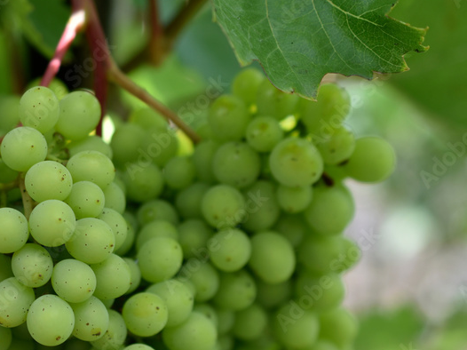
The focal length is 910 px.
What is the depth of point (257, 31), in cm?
21.1
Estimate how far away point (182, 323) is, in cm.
21.8
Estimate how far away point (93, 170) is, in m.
0.208
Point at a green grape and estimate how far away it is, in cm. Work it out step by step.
Pixel: (296, 163)
Edges: (270, 155), (322, 170)
Span in pixels = √((322 − 270)² + (170 − 155)²) = 54 px
Real span ≈ 1.3 cm
Depth = focal length × real span / span in pixels = 910 × 1.3 / 54 = 21.9 cm
